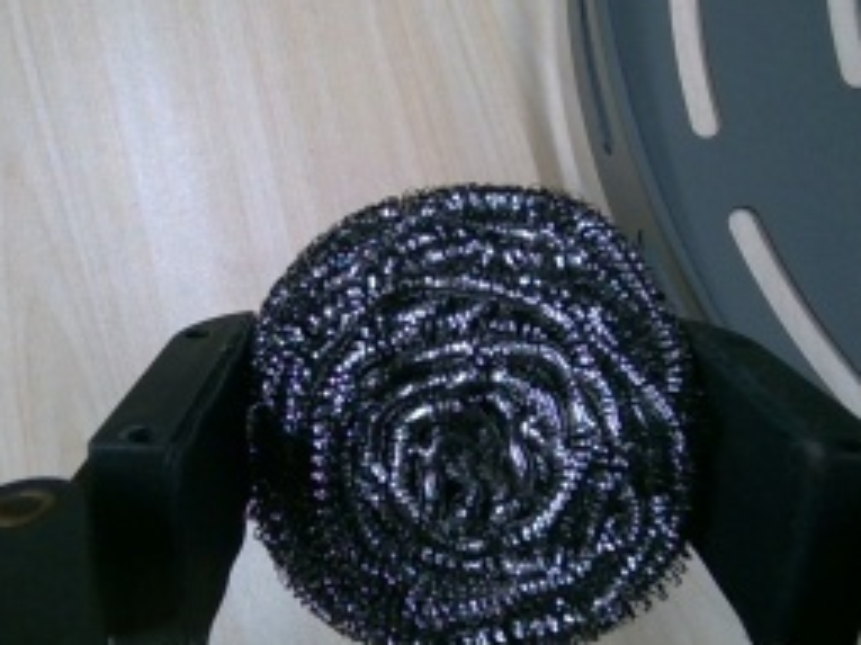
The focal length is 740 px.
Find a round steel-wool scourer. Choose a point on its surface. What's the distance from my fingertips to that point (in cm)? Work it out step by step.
Where the fingertips would meet: pixel (441, 353), depth ≈ 11.2 cm
Round steel-wool scourer: pixel (471, 356), depth ≈ 6.9 cm
Ahead = object depth - fingertip depth = 6.9 - 11.2 = -4.3 cm
Right of the fingertips ≈ -0.1 cm
Down from the fingertips ≈ -0.2 cm
Straight-line distance = sqrt(ahead^2 + right^2 + down^2) = sqrt((-4.3)^2 + (-0.1)^2 + (-0.2)^2) = 4.3 cm
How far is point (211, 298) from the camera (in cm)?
20.8
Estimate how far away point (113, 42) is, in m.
0.21
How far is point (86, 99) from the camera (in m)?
0.21
